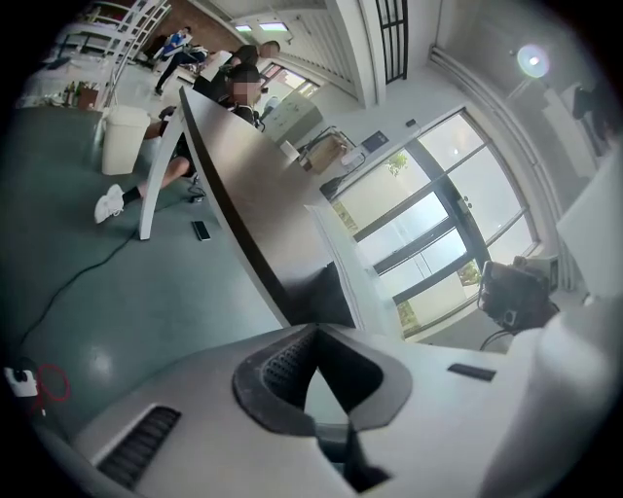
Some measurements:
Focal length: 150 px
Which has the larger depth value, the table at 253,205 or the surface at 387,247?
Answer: surface at 387,247
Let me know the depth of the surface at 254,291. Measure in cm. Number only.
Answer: 103.4
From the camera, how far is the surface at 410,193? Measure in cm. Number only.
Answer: 251.6
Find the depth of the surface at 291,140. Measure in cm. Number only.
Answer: 278.9
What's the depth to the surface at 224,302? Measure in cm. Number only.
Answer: 79.8
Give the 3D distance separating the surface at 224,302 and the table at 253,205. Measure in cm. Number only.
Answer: 84.6
